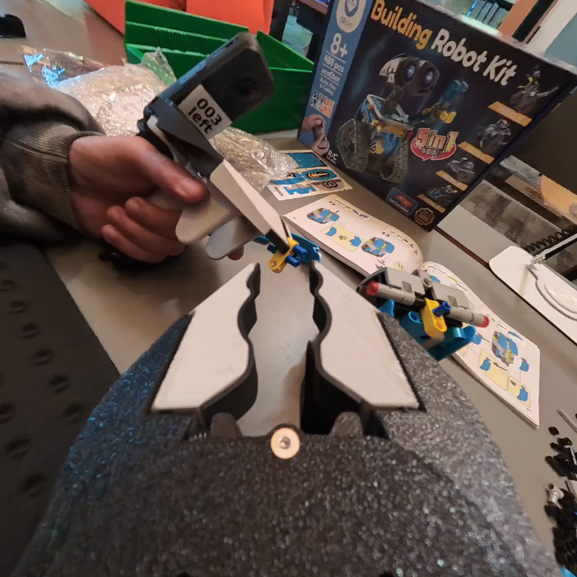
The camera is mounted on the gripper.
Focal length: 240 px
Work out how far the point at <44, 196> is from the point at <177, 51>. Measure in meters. 0.440 meters.
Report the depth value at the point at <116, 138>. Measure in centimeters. 17.1 centimeters.
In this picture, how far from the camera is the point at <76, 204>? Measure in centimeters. 19.3 centimeters.
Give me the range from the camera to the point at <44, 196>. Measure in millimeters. 187 millimeters.
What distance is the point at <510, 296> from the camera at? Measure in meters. 0.384 meters.
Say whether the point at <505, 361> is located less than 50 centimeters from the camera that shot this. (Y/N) Y.
